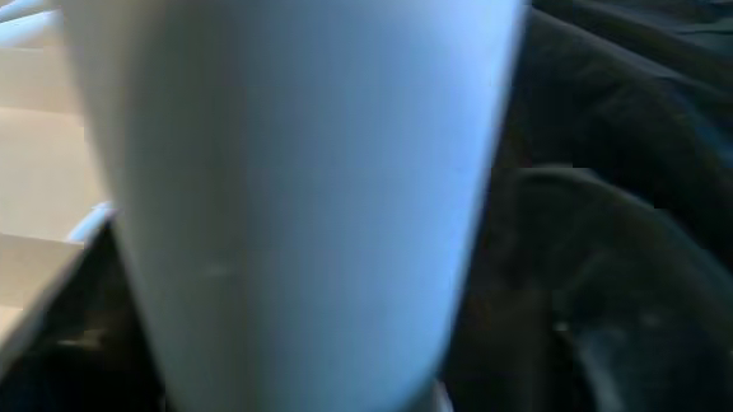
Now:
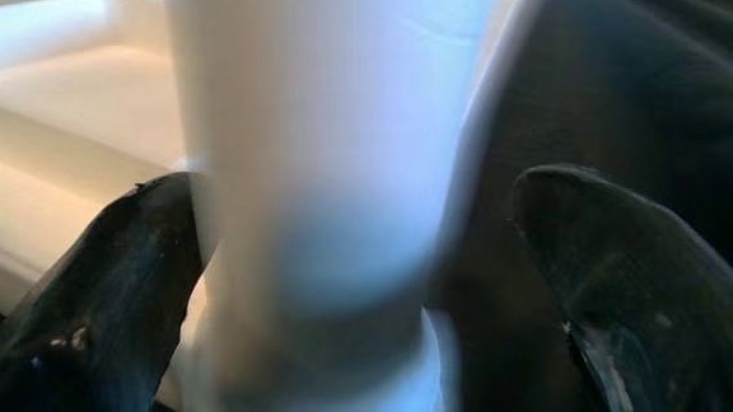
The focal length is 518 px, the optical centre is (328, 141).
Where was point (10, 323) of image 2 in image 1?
on the gripper
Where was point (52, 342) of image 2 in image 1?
on the gripper
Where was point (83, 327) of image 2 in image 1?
on the gripper
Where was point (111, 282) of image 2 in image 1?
on the gripper
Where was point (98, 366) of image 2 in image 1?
on the gripper
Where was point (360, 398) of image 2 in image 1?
out of view
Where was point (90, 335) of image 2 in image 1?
on the gripper
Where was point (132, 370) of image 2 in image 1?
on the gripper
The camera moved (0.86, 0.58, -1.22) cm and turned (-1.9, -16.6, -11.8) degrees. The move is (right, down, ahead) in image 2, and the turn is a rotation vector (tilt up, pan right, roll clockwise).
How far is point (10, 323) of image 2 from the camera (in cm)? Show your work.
In image 1: it moves with the camera, so can't triangulate
Estimated depth: about 6.4 cm
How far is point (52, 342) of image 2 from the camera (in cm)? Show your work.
In image 1: it moves with the camera, so can't triangulate
Estimated depth: about 5.8 cm
